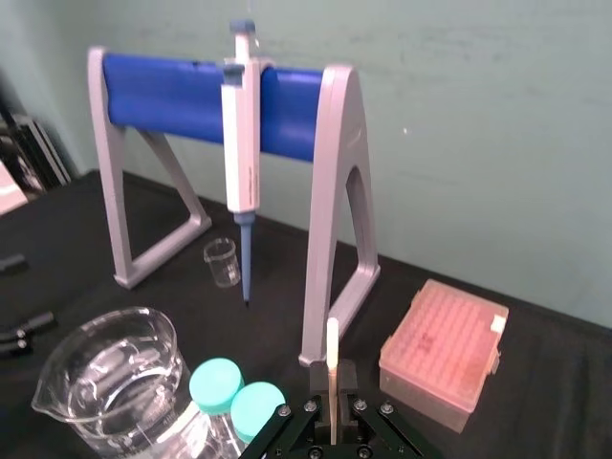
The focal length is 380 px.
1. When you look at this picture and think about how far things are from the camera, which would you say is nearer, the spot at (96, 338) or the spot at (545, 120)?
the spot at (96, 338)
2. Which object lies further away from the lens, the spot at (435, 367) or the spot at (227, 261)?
the spot at (227, 261)
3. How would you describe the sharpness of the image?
The image is somewhat soft and lacks fine detail.
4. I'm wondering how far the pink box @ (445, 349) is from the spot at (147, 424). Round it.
25 cm
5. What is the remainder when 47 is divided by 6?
Five
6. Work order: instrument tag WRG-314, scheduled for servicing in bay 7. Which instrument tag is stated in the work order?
The instrument tag stated is WRG-314.
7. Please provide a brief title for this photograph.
Pipette Stand on a Laboratory Bench
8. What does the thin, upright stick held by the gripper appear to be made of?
Wood
